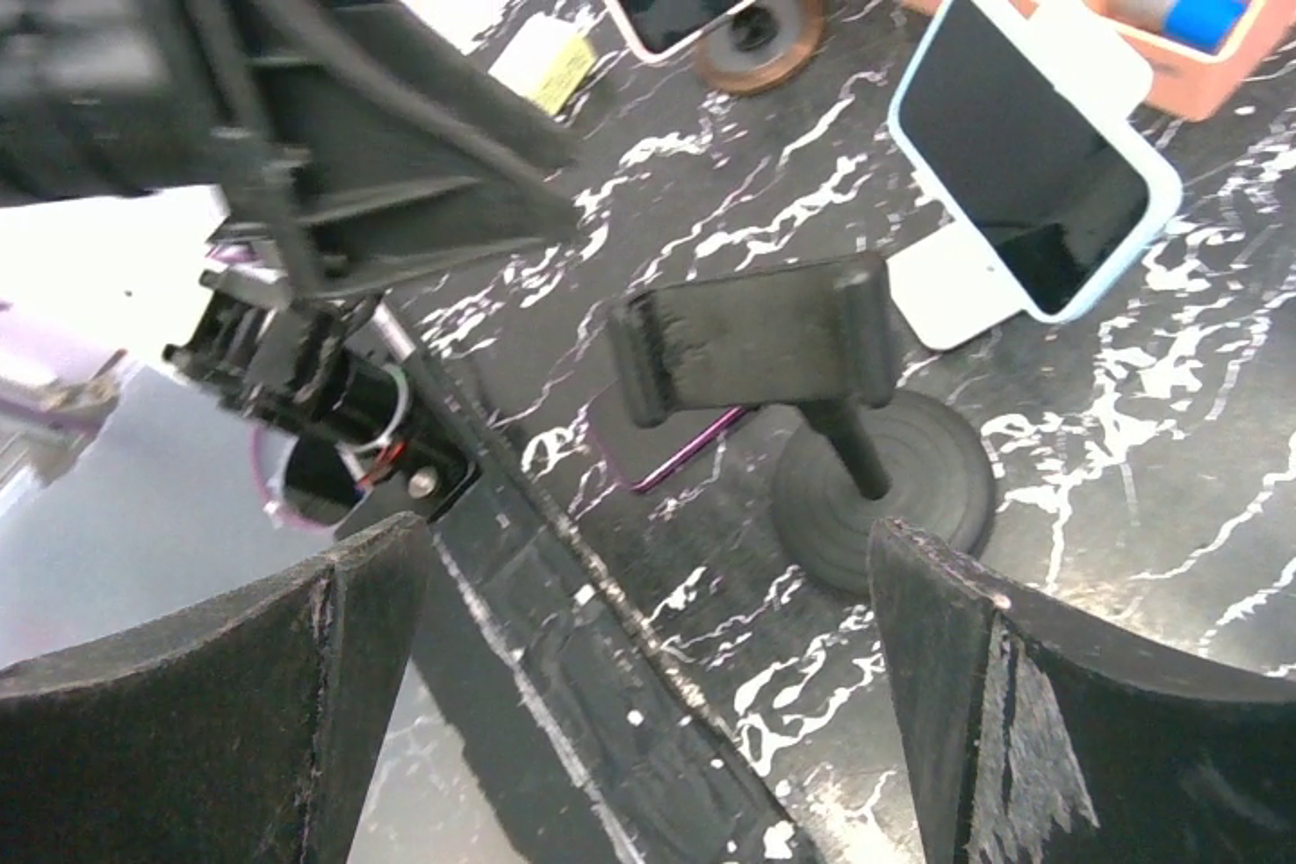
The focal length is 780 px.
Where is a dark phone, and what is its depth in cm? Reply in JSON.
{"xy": [1052, 193], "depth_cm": 32.0}
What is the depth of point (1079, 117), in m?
0.303
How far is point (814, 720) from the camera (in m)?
0.377
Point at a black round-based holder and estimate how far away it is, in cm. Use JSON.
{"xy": [765, 337], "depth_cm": 20.3}
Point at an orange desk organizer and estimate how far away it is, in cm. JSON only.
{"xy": [1201, 76], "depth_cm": 38.4}
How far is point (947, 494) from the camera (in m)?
0.370
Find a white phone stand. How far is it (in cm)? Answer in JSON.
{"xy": [956, 296], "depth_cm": 41.5}
